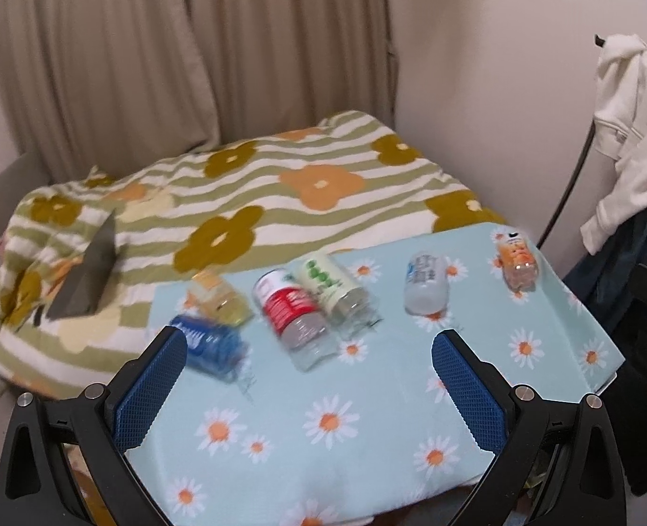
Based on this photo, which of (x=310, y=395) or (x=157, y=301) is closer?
(x=310, y=395)

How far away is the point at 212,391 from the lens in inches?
13.09

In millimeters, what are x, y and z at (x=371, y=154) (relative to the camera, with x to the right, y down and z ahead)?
(202, -444, 1129)

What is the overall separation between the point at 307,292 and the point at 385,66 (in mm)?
1414

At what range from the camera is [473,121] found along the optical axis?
3.000ft

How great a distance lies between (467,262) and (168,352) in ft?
1.582

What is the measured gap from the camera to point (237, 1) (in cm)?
92.2

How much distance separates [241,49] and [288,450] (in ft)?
5.096

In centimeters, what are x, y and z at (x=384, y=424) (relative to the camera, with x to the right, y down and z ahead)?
(7.2, 18.7, 29.6)

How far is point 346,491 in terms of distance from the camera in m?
0.240

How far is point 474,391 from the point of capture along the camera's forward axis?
7.9cm

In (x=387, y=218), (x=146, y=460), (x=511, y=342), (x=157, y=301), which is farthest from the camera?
(x=387, y=218)

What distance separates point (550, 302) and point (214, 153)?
4.665ft

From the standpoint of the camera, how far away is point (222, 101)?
4.128 feet

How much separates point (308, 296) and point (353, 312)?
63 mm

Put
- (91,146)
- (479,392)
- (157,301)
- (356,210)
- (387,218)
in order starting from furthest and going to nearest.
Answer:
(91,146)
(356,210)
(387,218)
(157,301)
(479,392)

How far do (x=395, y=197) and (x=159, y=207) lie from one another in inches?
33.65

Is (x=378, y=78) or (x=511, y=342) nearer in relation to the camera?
(x=511, y=342)

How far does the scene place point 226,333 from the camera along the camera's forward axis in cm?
33.9

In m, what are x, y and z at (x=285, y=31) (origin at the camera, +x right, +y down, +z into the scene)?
(-0.178, -1.151, 1.107)

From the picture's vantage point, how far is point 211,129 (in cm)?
124.1

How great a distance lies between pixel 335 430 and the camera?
29.5 cm
